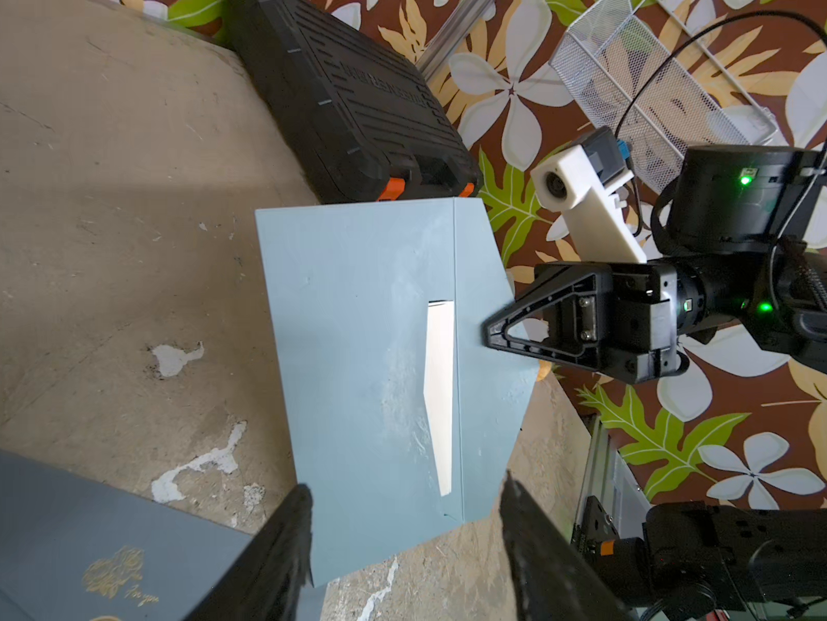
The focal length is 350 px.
Question: How big is the gap between the gripper tips and the black case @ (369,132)? Reply in plain English.
Answer: My estimate: 385mm.

